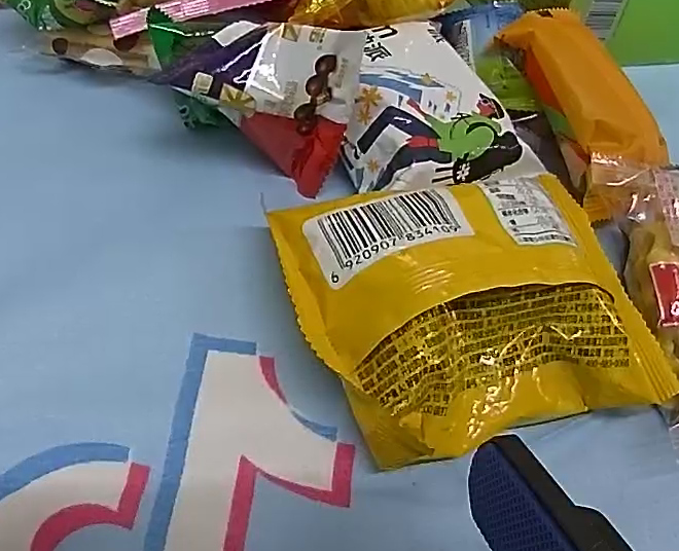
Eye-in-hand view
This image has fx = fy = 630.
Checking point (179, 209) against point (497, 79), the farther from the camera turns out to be point (497, 79).
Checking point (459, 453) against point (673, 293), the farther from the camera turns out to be point (673, 293).
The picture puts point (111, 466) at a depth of 153mm.
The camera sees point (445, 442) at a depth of 157mm.
